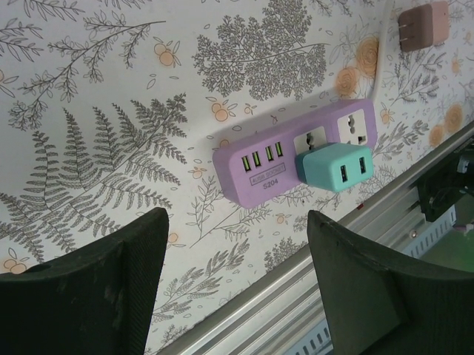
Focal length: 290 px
Would rotating the camera to the right push the teal plug further from the centre of view?
A) yes B) no
B)
Working right-to-left across the frame, which of the purple power strip and the teal plug gets handled last, the purple power strip or the teal plug?
A) the purple power strip B) the teal plug
A)
